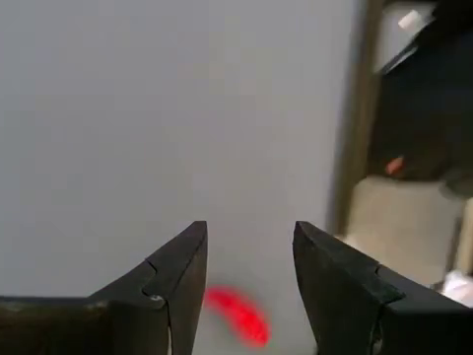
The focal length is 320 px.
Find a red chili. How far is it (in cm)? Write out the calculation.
Location: (238, 315)
Endpoints: (230, 323), (251, 302)
Apparent size = sqrt((251 - 230)^2 + (323 - 302)^2) = 30 px
Physical size ≈ 1.9 cm
Distance = focal length * physical size / apparent size = 320 * 1.9 / 30 = 20.3 cm
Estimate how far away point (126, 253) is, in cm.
17.0
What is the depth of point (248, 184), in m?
0.193
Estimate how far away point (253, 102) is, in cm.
18.5
